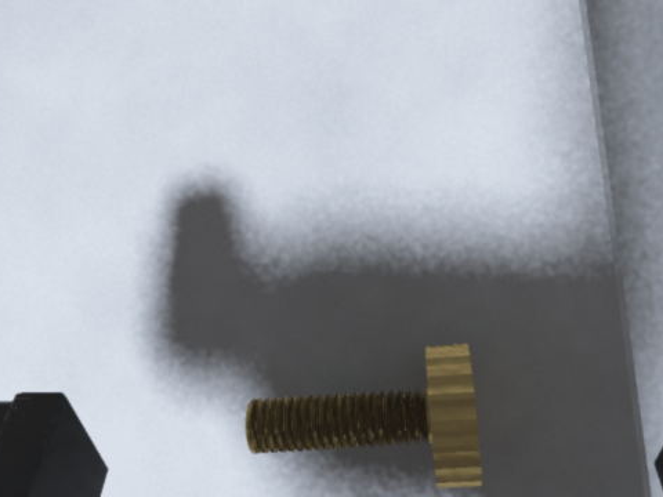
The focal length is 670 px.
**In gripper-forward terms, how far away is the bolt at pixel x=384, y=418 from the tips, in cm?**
Approximately 1.6 cm

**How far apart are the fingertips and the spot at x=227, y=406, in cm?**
Approximately 6.1 cm

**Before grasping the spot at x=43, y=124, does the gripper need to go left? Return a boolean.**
True

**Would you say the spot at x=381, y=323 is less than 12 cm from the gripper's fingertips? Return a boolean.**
True

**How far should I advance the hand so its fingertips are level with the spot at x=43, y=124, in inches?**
Approximately 3.2 in

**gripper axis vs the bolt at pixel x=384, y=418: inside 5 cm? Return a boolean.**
True

